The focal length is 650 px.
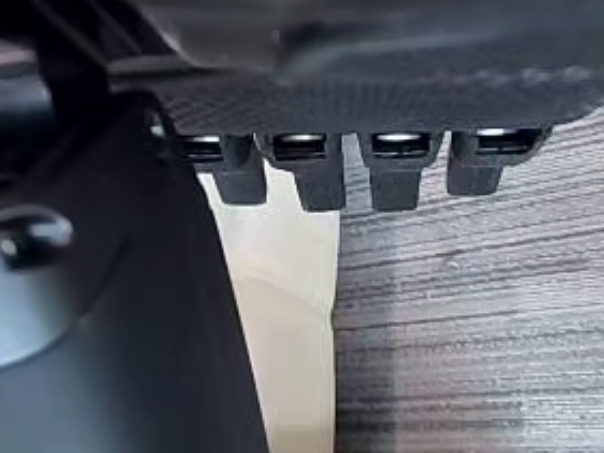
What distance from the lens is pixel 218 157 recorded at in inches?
4.12

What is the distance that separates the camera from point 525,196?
1.958ft

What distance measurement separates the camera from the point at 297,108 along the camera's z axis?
0.080 metres

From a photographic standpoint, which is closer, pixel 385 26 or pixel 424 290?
pixel 385 26

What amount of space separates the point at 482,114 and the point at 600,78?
0.053ft

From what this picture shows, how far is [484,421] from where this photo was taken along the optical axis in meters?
0.546

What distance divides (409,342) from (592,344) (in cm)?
16.1

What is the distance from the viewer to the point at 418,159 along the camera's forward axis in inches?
4.38

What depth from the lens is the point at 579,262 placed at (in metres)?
0.553

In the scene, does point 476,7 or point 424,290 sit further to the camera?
point 424,290

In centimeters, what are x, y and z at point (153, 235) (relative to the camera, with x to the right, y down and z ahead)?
(-1.3, 0.1, 5.9)

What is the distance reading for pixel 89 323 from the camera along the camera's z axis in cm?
4.9

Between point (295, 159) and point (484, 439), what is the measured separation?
0.497 metres

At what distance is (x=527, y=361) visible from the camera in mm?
545

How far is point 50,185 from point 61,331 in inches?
0.42

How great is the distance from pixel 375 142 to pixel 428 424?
20.27 inches

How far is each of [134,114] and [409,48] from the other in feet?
0.086

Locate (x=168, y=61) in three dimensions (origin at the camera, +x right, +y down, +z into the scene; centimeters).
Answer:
(-1.4, -1.7, 7.0)

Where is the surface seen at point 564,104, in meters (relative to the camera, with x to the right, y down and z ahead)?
(0.032, -0.015, 0.079)

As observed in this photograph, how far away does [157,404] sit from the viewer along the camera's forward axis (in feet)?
0.175

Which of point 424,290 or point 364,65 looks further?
point 424,290
